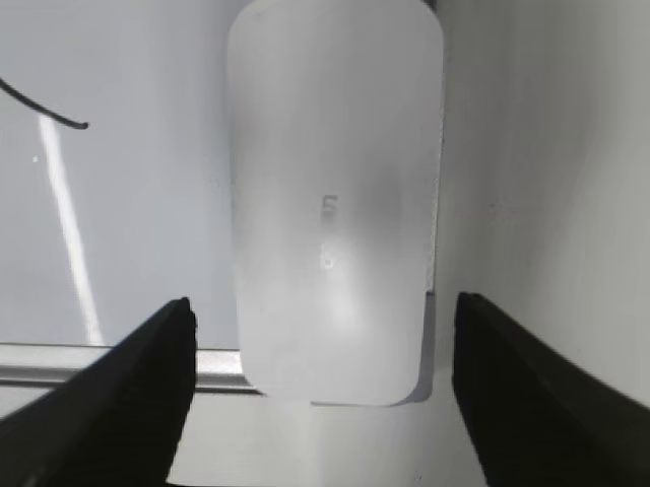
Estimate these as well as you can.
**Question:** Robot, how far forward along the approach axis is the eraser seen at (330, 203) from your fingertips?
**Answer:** 0.039 m

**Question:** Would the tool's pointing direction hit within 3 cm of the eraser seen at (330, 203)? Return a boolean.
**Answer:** True

